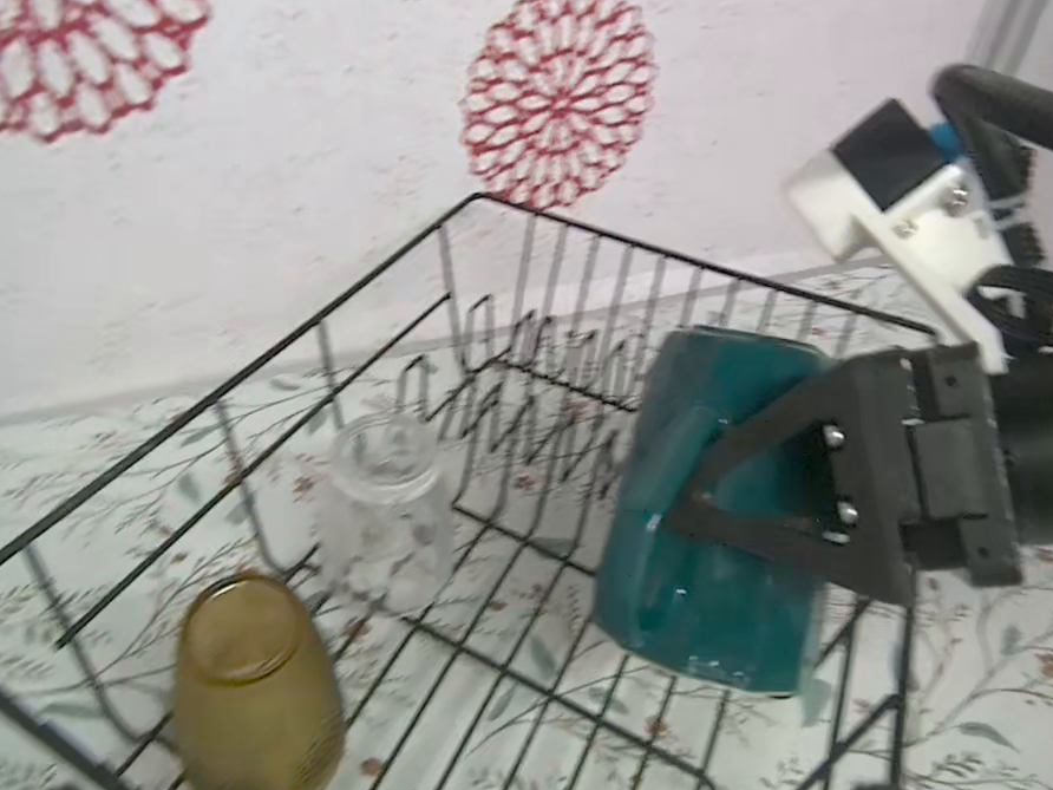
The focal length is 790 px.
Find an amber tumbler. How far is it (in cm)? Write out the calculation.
Location: (253, 693)
Edge pixels: (173, 703), (339, 692)
Span in pixels = √((339 - 173)² + (703 - 692)²) = 166 px
Actual span ≈ 6.3 cm
Depth = focal length × actual span / span in pixels = 790 × 6.3 / 166 = 30.0 cm
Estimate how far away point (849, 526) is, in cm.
23.4
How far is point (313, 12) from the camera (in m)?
0.49
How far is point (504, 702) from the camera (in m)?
0.40
